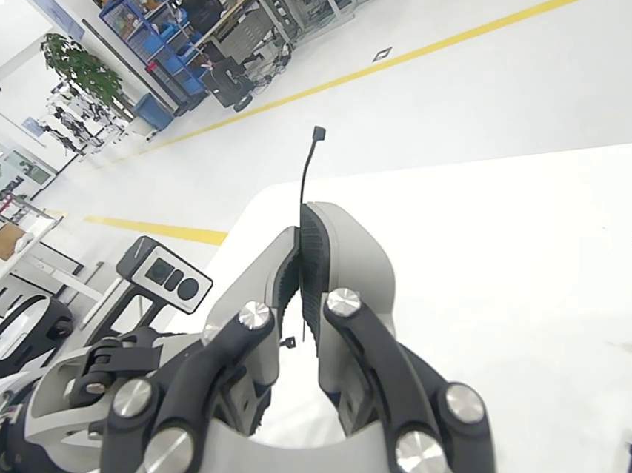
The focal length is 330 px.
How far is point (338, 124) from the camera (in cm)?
213.3
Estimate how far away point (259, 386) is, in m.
0.088
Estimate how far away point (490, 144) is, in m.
1.287
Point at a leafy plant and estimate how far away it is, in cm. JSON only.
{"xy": [83, 70], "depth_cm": 464.9}
